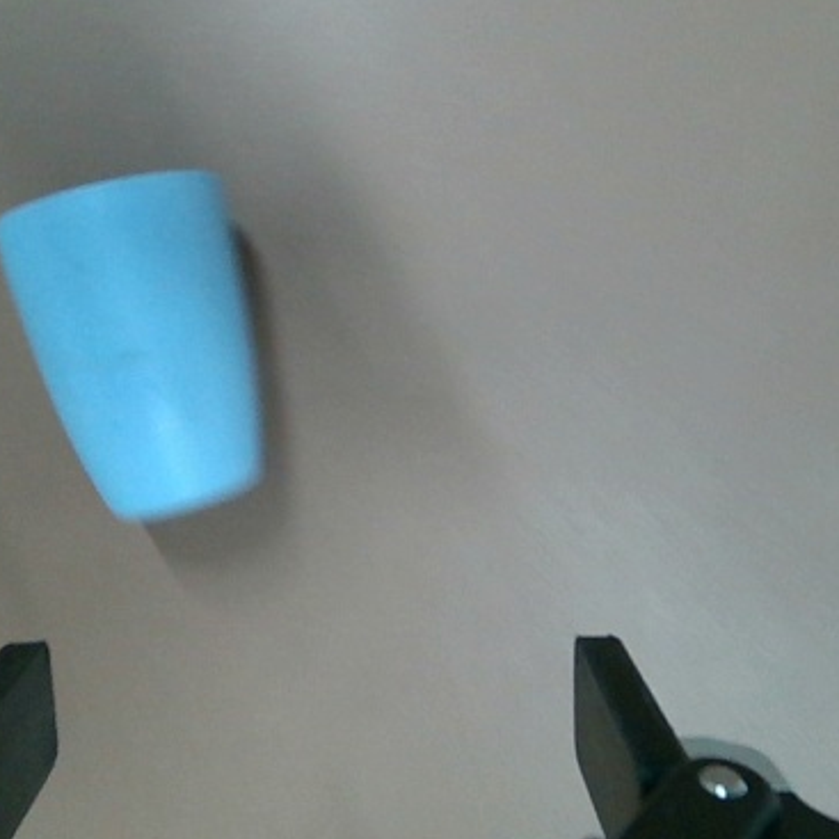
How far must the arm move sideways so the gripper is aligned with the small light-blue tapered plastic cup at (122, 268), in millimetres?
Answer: Left: 63 millimeters
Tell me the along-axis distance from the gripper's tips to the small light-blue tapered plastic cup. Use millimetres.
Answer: Approx. 110 millimeters
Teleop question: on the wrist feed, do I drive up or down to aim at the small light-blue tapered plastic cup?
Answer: Up
